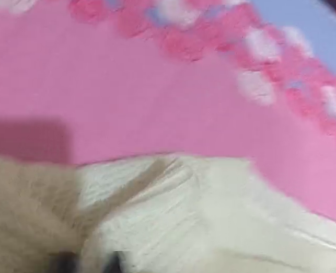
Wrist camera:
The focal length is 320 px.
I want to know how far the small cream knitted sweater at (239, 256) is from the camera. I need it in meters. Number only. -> 0.167
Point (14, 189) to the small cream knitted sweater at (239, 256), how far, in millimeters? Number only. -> 123
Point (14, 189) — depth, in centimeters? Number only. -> 11.9
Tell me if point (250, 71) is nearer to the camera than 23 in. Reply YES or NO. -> YES
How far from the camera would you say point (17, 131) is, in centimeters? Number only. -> 14.5
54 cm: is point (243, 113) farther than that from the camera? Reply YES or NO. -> NO
